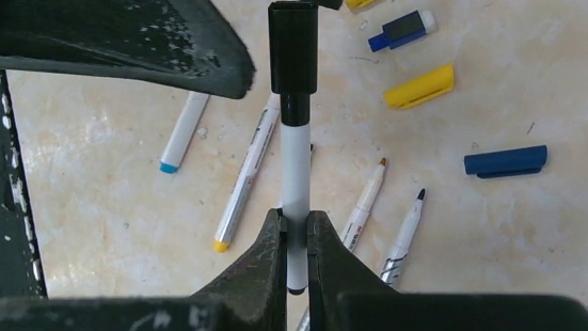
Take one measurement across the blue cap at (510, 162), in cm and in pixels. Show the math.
Real span ≈ 4.2 cm
Endpoints: (464, 169), (546, 158)
Span in pixels = √((546 − 464)² + (169 − 158)²) = 83 px
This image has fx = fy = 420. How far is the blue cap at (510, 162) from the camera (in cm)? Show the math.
Depth = focal length × real span / span in pixels = 420 × 4.2 / 83 = 21.3 cm
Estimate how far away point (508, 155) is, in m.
0.225
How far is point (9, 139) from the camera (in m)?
0.343
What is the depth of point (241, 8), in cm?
28.9
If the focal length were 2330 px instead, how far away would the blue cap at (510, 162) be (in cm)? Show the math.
Depth = focal length × real span / span in pixels = 2330 × 4.2 / 83 = 117.9 cm
